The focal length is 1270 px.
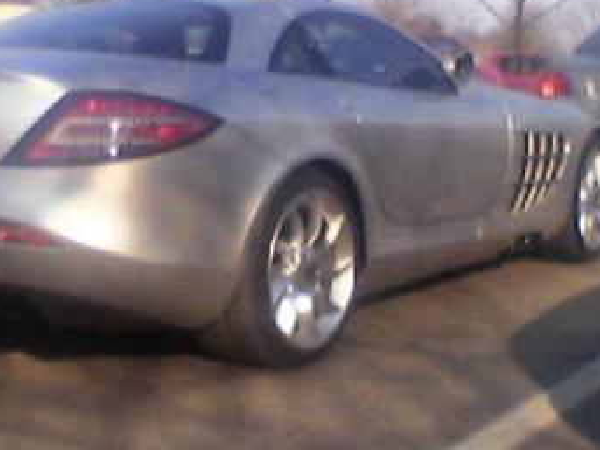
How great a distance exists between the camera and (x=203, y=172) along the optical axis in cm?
404

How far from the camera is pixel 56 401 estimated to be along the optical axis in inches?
162

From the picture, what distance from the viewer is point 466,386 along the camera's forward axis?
445 cm

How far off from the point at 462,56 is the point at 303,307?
72.8 inches

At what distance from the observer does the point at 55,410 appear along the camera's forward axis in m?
4.03

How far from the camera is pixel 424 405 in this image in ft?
13.8

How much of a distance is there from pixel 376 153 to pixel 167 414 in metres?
1.45

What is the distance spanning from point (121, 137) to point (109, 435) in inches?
35.7

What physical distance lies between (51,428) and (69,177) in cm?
76

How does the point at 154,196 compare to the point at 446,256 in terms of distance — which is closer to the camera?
the point at 154,196

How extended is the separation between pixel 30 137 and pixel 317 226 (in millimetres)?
1188

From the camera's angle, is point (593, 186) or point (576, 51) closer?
point (593, 186)

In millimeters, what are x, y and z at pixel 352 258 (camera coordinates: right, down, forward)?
(197, 125, 4765)

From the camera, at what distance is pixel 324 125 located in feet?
15.1

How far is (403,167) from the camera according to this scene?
509cm

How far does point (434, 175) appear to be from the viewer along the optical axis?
17.4 ft

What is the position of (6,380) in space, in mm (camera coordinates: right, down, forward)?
(-1009, 535, 4337)

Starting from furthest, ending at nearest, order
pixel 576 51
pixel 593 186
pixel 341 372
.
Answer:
pixel 576 51, pixel 593 186, pixel 341 372

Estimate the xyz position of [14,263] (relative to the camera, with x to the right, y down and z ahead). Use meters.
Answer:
(-0.87, 0.12, 3.86)

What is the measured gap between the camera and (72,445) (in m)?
3.70

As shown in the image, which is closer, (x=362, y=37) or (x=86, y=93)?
(x=86, y=93)

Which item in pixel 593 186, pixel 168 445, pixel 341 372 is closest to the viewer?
pixel 168 445

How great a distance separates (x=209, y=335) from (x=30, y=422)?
0.74 meters
